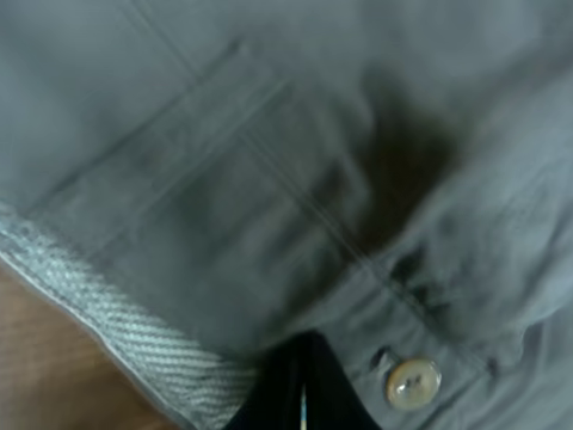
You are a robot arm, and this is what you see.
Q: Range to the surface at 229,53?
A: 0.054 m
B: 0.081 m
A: B: 0.081 m
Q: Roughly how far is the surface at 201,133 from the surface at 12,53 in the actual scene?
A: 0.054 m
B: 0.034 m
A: B: 0.034 m
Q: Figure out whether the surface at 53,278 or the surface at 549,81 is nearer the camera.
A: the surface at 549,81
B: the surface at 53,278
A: B: the surface at 53,278
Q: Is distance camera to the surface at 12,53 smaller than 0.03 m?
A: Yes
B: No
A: B: No
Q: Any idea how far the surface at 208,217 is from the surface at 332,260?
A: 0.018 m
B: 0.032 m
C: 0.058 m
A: B: 0.032 m
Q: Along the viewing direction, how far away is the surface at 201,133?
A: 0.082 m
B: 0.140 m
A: A: 0.082 m
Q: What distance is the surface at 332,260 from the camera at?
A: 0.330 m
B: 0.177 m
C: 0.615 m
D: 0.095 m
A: D: 0.095 m
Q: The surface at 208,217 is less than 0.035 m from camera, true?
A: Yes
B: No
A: B: No
